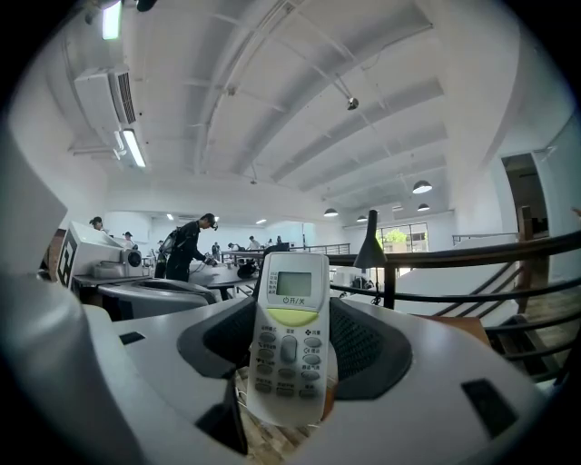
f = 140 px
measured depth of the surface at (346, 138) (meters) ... 3.0
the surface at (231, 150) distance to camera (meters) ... 3.0
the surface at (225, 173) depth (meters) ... 3.9
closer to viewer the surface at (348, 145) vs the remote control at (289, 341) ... remote control at (289, 341)
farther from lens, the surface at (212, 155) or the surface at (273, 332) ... surface at (212, 155)
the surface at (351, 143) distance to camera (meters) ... 3.1
